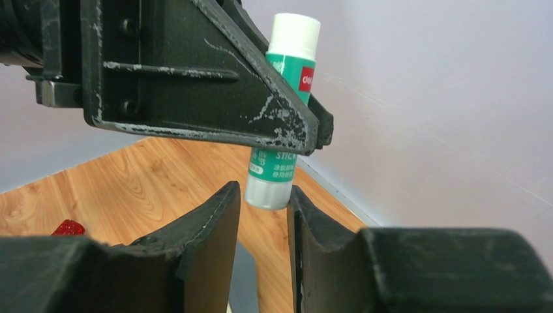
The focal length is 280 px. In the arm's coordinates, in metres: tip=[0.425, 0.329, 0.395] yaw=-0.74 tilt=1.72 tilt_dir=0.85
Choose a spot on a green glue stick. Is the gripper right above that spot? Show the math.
Green glue stick: pixel (269, 178)
Going straight down, the gripper lands at: (262, 188)
Error right in the image ≈ 0.001 m
Error up in the image ≈ -0.025 m (measured in the arm's xy plane; from this camera angle, the point appears above the landing spot)
Image right, in the arm's axes = (cos(yaw), sin(yaw)) = (cos(-0.74), sin(-0.74)) = (0.738, -0.674)
Image up, in the arm's axes = (-sin(yaw), cos(yaw)) = (0.674, 0.738)
Move = error right * image right + error up * image up = 0.001 * (0.738, -0.674) + (-0.025) * (0.674, 0.738) = (-0.016, -0.019) m
New position = tip + move = (0.425, 0.329) + (-0.016, -0.019) = (0.409, 0.310) m
Length of the move = sqrt((-0.016)^2 + (-0.019)^2) = 0.025 m
Lined up (within 0.02 m)? 0.025 >= 0.02, so no
